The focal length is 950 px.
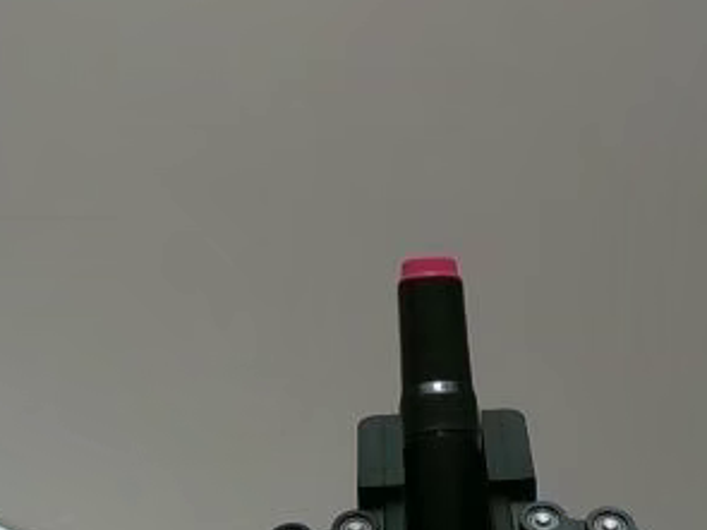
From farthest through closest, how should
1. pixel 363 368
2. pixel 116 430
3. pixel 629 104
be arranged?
pixel 116 430 > pixel 363 368 > pixel 629 104

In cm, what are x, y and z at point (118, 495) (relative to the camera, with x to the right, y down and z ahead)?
(-11.7, 11.4, 49.8)

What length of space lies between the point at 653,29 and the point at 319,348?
0.199 meters

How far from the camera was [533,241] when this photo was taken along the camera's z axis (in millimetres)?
374

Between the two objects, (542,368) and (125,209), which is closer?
(542,368)

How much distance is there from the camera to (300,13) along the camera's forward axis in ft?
1.328

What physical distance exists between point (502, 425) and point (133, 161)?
0.334 metres

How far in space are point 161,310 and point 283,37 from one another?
147mm

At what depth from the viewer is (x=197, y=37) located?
429mm

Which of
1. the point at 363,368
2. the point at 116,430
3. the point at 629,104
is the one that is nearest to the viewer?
the point at 629,104

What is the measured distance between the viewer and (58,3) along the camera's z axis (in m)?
0.458

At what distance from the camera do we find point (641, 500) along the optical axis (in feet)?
1.214

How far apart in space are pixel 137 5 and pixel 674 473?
1.018 feet

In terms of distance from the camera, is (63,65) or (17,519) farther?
(17,519)

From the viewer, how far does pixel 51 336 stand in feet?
1.636

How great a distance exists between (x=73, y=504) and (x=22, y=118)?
20.0 centimetres

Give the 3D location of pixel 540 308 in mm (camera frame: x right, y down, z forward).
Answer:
(75, 17, 377)

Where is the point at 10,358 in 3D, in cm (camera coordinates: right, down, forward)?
(-17.8, 4.7, 51.3)

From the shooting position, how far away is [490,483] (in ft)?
0.498

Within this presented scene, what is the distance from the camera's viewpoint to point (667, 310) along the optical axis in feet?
1.158

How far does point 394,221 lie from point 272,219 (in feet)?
0.199

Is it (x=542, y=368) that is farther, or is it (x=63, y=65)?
(x=63, y=65)

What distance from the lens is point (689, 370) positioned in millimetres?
353
